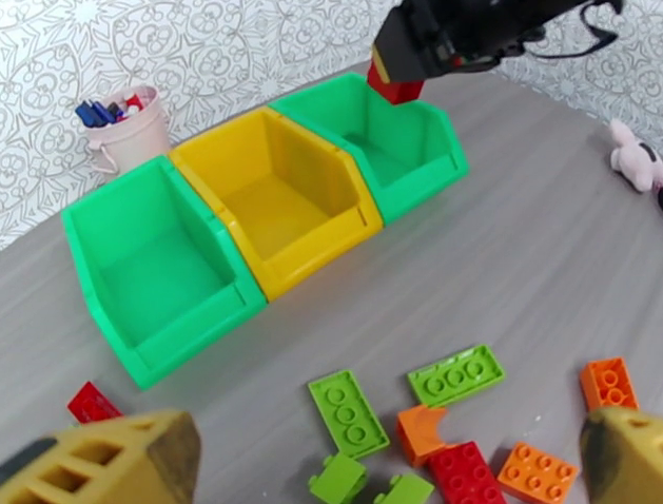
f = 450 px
Pixel (457, 309) lies at roughly 13.6 in from the camera.
Pixel (593, 503) lies at roughly 3.0 in from the camera.
Pixel (442, 65) lies at roughly 10.6 in from the camera.
Pixel (203, 79) lies at roughly 22.1 in from the camera.
